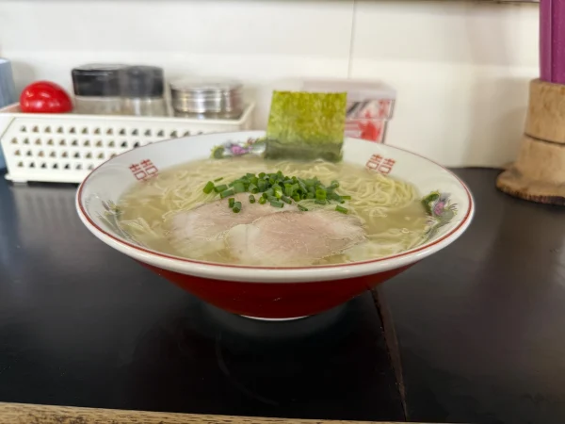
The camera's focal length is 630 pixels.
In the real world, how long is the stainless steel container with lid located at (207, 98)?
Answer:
About 6.3 cm.
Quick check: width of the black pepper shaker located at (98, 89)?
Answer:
Roughly 4.4 cm.
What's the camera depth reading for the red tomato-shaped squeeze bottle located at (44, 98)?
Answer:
That's 55.9 cm.
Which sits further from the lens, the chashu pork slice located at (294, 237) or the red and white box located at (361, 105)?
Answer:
Probably the red and white box.
